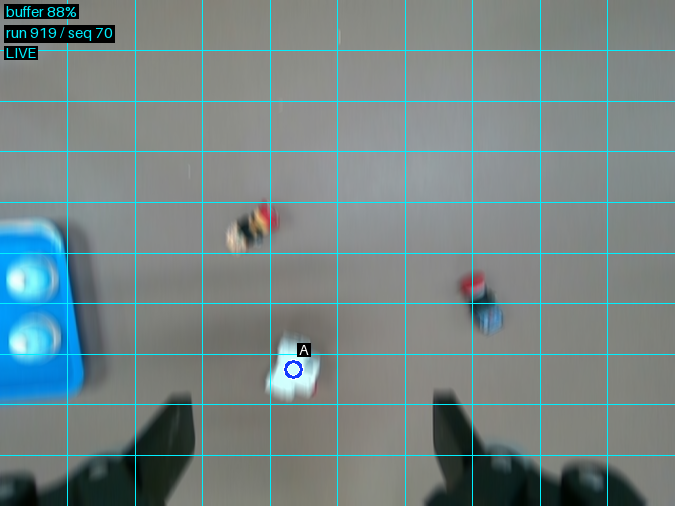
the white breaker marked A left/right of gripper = left
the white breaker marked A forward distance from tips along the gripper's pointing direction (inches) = 16.4
